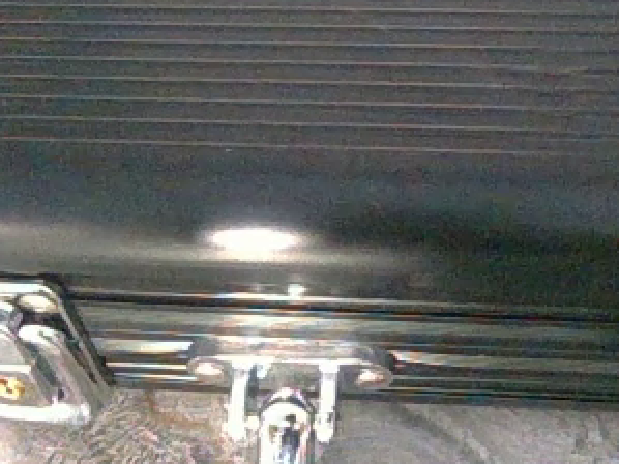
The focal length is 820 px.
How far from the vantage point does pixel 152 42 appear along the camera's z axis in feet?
0.47

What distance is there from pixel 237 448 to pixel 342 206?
0.223ft

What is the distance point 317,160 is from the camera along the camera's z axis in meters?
0.12

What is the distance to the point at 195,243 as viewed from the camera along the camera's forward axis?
0.12 m

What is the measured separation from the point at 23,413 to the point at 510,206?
9.9 centimetres

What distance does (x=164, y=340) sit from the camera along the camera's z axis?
0.464 feet

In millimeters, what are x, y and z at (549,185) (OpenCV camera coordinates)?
(35, -7, 119)

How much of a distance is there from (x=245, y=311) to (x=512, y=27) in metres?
0.07

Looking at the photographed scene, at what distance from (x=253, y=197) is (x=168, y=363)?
0.04 meters

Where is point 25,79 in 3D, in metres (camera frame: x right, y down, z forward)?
(-0.049, -0.026, 0.141)

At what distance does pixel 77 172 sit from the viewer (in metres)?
0.13

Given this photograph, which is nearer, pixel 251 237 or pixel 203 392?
pixel 251 237

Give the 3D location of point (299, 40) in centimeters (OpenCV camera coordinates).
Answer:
(-0.2, -3.3, 14.2)

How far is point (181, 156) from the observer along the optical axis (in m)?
0.13

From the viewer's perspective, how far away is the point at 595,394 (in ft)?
0.47

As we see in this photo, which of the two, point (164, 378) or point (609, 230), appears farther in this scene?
point (164, 378)

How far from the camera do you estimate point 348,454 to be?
0.531 ft

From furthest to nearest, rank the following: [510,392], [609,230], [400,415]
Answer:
[400,415] > [510,392] > [609,230]

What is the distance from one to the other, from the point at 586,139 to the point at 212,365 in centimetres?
7.2

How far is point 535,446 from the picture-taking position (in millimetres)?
160

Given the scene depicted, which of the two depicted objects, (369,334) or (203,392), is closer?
(369,334)

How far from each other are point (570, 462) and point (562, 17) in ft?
0.28

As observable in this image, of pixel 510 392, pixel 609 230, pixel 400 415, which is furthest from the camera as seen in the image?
pixel 400 415
